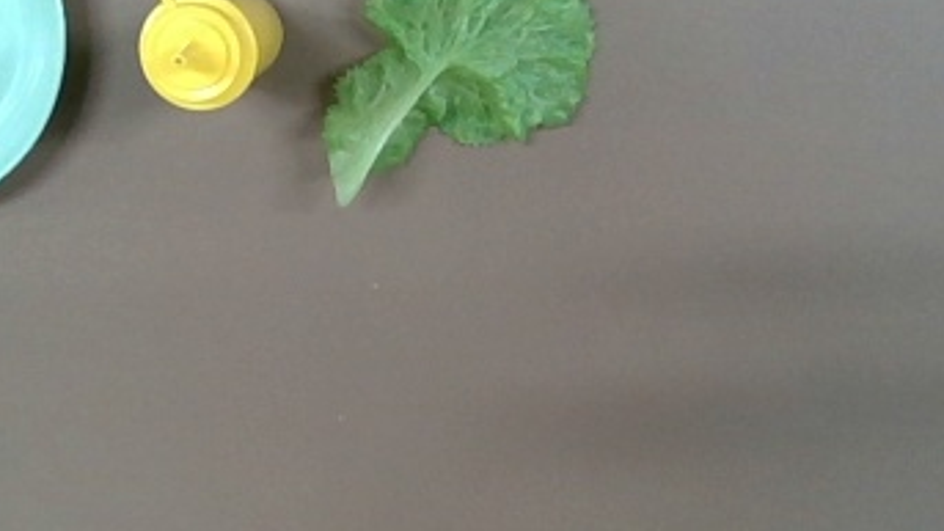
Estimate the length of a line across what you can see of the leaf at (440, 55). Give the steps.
True span ≈ 13.9 cm
Endpoints: (335, 94), (584, 4)
Apparent span = √((584 − 335)² + (94 − 4)²) = 265 px
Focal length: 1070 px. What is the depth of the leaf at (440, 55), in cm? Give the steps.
Distance = focal length × true span / apparent span = 1070 × 13.9 / 265 = 56.1 cm
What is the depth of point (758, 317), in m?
0.620
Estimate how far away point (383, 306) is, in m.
0.609
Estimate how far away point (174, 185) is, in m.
0.585
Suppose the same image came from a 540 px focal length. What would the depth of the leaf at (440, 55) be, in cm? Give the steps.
Distance = focal length × true span / apparent span = 540 × 13.9 / 265 = 28.3 cm
